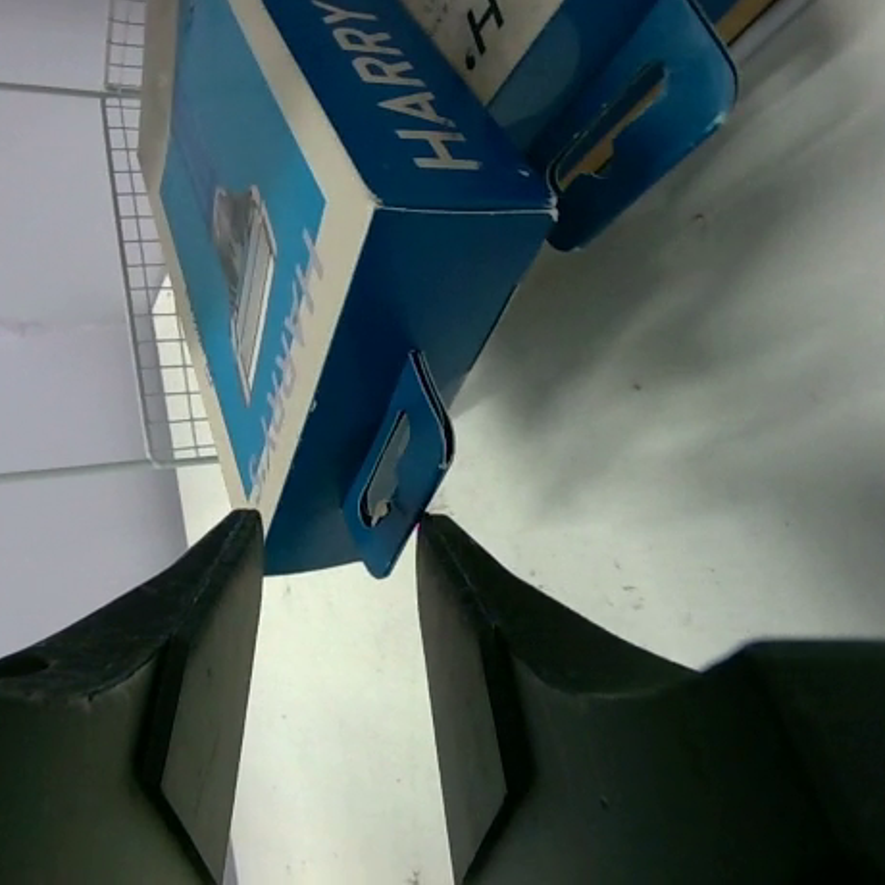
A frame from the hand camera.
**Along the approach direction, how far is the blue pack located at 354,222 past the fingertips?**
1.8 centimetres

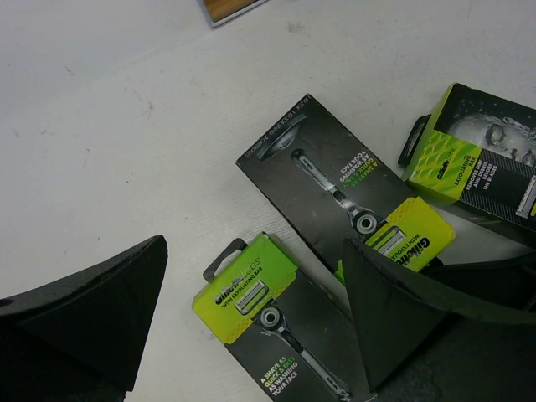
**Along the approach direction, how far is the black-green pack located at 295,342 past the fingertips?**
0.6 centimetres

